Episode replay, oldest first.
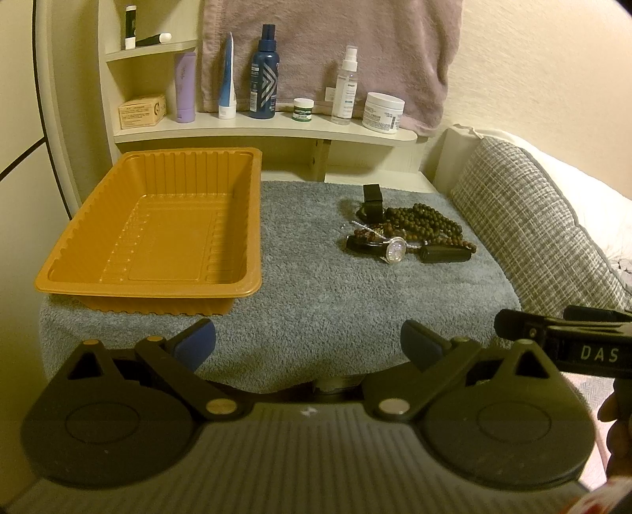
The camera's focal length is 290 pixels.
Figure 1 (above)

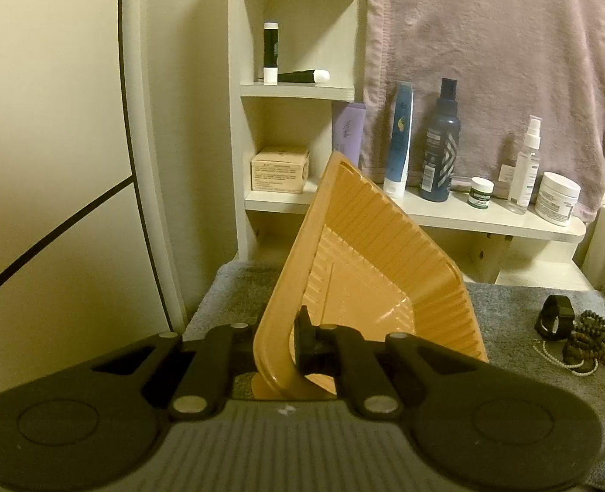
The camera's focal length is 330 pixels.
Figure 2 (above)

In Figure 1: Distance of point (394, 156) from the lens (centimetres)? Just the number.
56.2

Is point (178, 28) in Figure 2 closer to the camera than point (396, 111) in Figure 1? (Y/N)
Y

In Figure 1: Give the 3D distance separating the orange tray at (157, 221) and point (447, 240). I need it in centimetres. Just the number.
40.0

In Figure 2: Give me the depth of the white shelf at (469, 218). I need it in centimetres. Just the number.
35.9

